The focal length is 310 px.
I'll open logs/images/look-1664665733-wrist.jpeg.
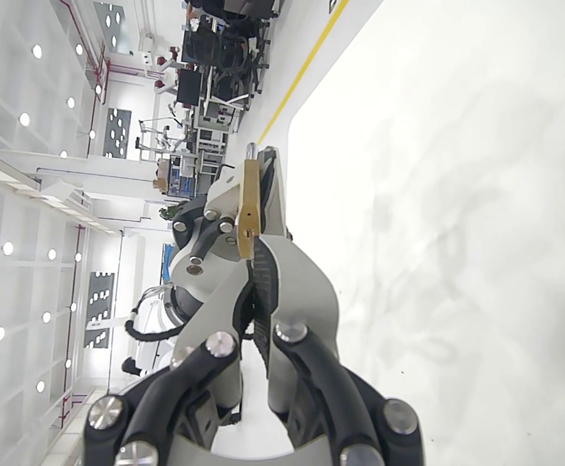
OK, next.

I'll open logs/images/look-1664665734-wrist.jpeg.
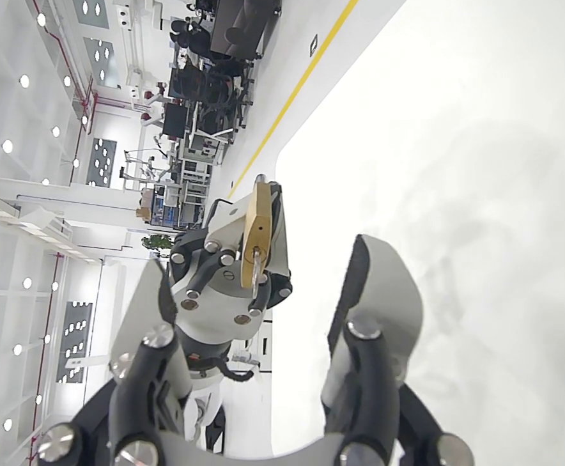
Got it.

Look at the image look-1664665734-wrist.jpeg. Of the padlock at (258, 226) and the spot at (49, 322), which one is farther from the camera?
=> That would be the spot at (49, 322).
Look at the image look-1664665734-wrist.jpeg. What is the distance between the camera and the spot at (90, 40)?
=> Around 617.6 cm.
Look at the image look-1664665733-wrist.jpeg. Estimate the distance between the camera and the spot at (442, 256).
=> Its depth is about 27.1 cm.
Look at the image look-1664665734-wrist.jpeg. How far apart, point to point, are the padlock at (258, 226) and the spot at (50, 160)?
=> Just about 765.4 cm.
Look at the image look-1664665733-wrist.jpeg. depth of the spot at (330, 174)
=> Roughly 48.0 cm.
